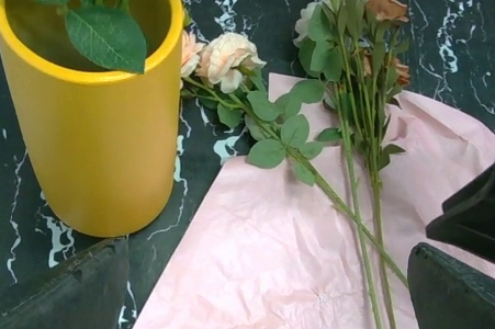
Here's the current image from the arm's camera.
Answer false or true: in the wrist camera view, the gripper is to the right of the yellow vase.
True.
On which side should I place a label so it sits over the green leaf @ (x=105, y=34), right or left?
Left.
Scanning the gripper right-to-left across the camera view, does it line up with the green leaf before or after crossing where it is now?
After.
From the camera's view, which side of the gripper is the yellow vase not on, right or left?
Right.
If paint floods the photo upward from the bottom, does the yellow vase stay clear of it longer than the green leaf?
No.
